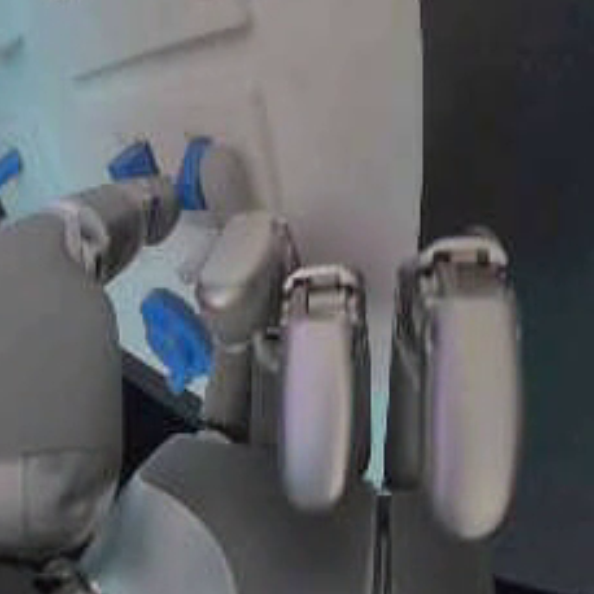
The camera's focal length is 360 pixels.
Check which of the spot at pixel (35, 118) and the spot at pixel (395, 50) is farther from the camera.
The spot at pixel (35, 118).
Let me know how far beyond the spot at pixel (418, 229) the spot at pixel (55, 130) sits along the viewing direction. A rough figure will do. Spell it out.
Five centimetres.
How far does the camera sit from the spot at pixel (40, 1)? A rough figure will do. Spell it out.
Eleven centimetres.
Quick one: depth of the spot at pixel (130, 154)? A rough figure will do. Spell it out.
Thirteen centimetres.
